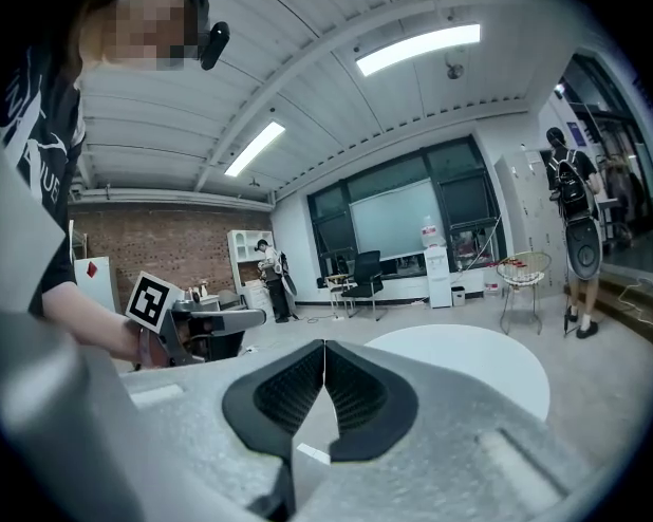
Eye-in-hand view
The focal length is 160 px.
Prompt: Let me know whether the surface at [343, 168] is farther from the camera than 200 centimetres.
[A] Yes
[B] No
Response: [A]

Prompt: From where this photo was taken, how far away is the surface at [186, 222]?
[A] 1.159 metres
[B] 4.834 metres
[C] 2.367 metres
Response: [C]

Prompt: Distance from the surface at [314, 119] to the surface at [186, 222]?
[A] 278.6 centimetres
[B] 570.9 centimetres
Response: [A]

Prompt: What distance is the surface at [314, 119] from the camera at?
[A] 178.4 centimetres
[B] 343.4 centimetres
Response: [A]

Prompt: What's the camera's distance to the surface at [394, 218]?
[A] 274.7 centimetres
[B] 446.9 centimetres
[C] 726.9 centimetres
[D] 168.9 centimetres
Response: [A]

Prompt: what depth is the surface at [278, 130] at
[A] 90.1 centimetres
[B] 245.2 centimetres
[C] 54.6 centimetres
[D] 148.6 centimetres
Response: [D]

